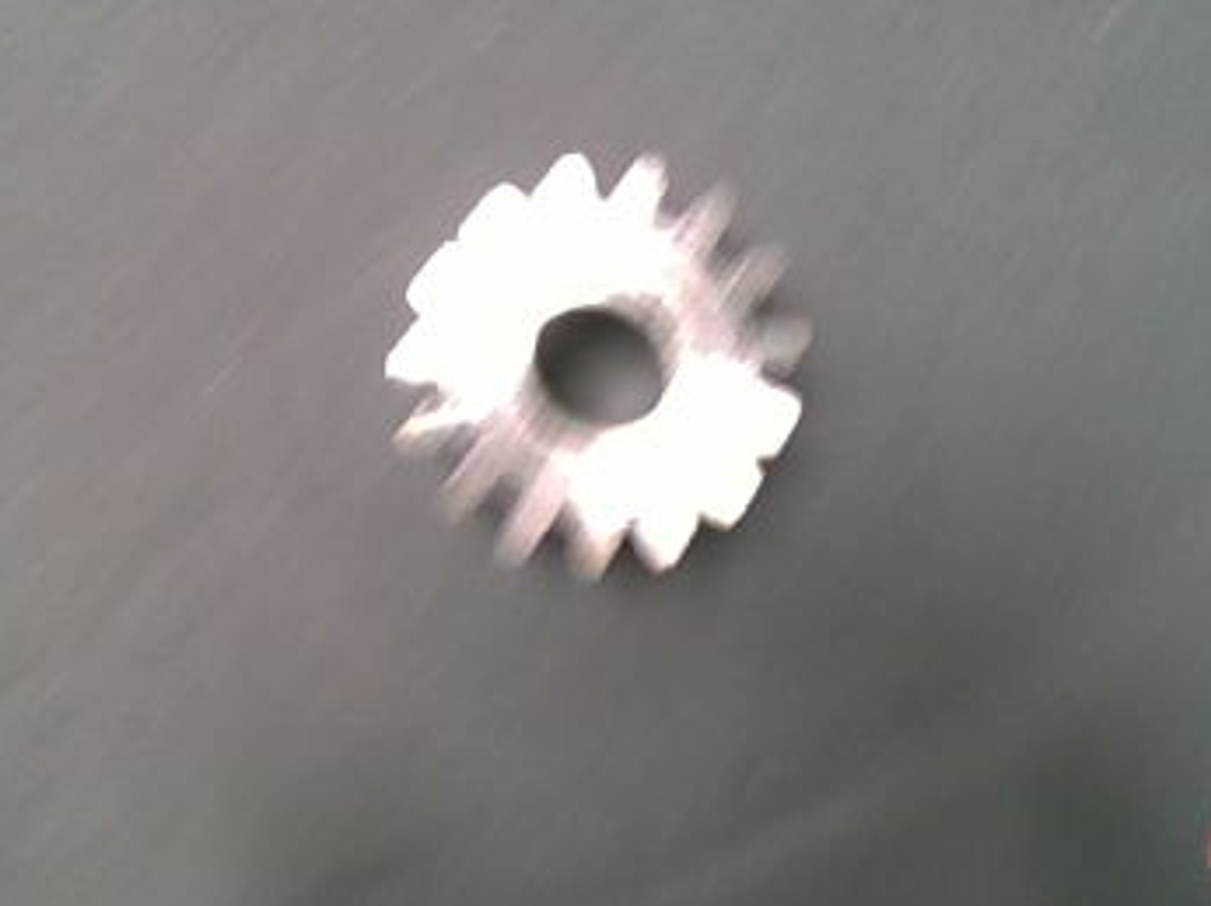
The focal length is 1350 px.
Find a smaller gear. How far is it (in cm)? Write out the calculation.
Location: (558, 257)
Edge pixels: (459, 234), (747, 500)
Size in the image = sqrt((747 - 459)^2 + (500 - 234)^2) = 392 px
True size ≈ 4.4 cm
Distance from the camera = focal length * true size / size in the image = 1350 * 4.4 / 392 = 15.2 cm
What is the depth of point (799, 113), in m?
0.16
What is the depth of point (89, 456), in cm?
17.2
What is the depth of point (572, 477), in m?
0.15
